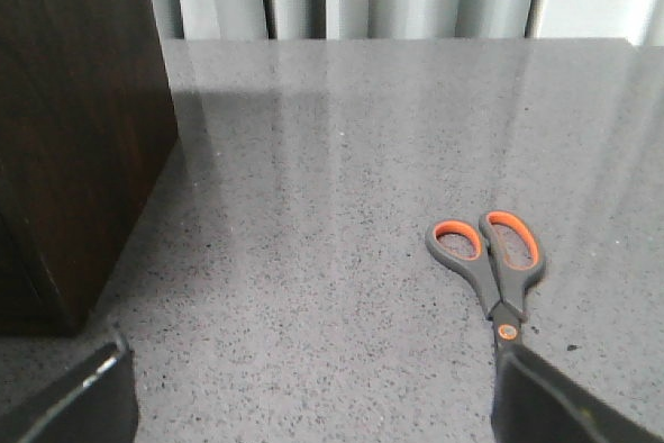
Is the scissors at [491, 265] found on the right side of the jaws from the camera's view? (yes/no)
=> Yes
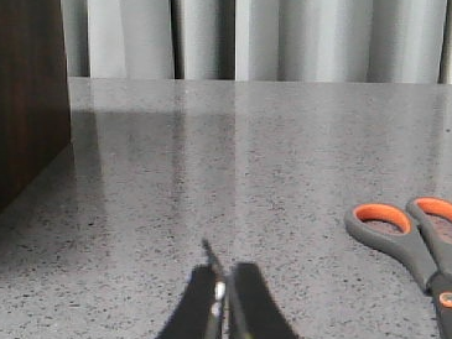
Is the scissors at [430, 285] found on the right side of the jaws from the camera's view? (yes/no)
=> Yes
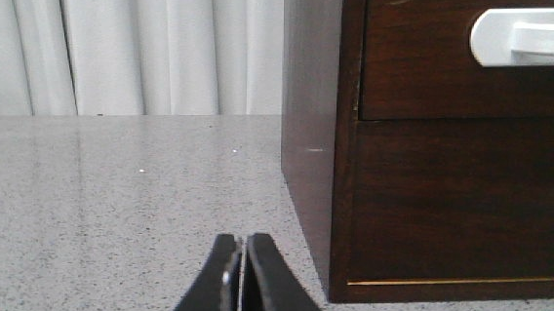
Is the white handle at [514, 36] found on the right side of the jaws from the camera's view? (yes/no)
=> Yes
